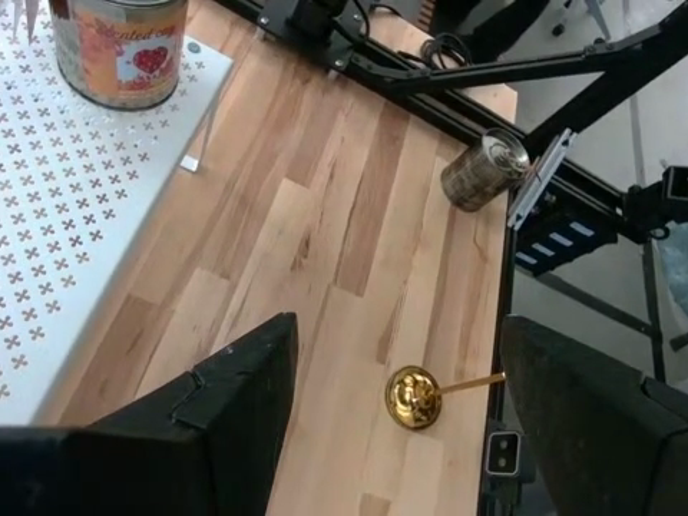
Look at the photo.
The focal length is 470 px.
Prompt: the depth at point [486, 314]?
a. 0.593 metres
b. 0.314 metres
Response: a. 0.593 metres

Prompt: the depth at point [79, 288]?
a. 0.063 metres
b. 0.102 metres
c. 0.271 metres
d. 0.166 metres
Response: c. 0.271 metres

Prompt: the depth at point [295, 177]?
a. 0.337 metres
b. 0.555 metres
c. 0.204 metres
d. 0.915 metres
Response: b. 0.555 metres

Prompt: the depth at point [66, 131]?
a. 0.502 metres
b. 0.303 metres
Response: b. 0.303 metres

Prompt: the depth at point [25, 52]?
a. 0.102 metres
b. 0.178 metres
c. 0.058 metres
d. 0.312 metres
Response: d. 0.312 metres

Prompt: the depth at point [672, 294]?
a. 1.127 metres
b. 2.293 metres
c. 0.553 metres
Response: b. 2.293 metres

